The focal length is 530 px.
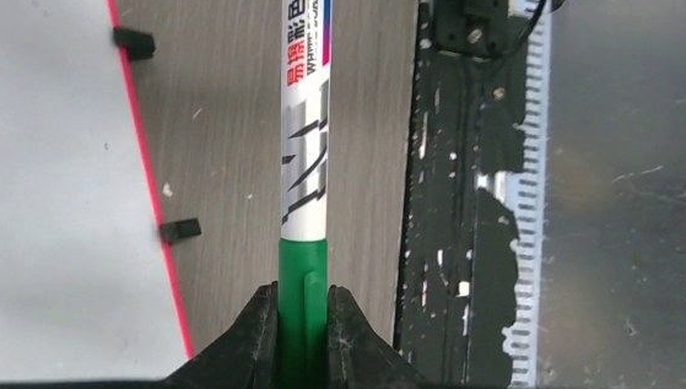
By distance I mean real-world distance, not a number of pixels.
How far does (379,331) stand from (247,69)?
0.782 ft

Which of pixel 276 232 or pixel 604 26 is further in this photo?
pixel 604 26

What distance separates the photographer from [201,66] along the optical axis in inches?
16.62

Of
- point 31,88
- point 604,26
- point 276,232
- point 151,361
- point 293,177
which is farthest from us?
point 604,26

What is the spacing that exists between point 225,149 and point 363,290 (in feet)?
0.520

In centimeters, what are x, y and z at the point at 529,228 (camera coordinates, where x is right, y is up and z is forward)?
(16.4, -3.1, 47.9)

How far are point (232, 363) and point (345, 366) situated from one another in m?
0.019

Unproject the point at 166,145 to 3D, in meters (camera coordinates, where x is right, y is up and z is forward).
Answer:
(-0.137, 0.038, 0.405)

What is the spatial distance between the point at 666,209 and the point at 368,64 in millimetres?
319

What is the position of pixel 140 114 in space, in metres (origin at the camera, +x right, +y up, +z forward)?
(-0.156, 0.061, 0.403)

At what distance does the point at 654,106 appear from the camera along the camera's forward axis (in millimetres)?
538

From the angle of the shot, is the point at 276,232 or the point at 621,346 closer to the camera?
the point at 276,232

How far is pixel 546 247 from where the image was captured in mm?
480

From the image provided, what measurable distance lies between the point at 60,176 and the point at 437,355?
1.034ft

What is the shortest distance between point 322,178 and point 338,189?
0.327 meters

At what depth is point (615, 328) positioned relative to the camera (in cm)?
48.7

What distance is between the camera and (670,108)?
543mm

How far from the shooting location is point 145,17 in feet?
1.364

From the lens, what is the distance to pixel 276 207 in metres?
0.421

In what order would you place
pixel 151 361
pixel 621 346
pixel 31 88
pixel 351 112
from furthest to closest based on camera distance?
1. pixel 621 346
2. pixel 351 112
3. pixel 151 361
4. pixel 31 88

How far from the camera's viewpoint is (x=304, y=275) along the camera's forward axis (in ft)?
0.363

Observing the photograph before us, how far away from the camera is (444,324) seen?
1.457 ft

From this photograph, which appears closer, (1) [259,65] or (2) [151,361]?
(2) [151,361]
